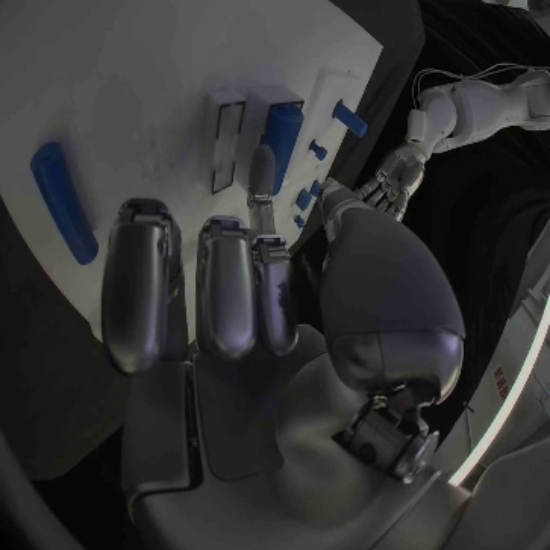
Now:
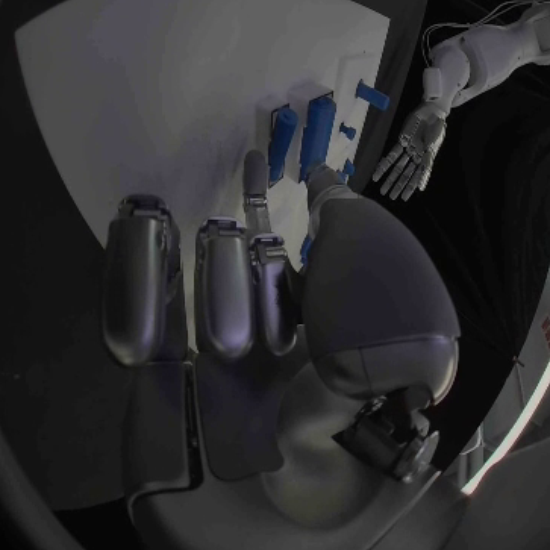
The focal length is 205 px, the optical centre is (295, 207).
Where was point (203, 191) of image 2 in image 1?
[131, 181]
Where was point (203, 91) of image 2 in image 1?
[140, 63]
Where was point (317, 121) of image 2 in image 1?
[279, 131]
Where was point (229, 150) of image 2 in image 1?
[167, 140]
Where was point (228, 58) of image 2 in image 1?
[176, 31]
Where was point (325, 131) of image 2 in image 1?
[287, 143]
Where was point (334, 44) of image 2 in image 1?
[314, 52]
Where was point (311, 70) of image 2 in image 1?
[282, 72]
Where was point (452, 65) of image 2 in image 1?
[439, 112]
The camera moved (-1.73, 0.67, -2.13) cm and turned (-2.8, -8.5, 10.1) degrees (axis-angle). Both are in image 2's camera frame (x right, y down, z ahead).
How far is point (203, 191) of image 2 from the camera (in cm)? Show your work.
Same point in image 1: (131, 181)
Lens distortion: too large to triangulate
Depth ≈ 12.3 cm
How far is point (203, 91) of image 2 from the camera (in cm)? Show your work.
Same point in image 1: (140, 63)
Lens distortion: too large to triangulate
Depth ≈ 9.4 cm
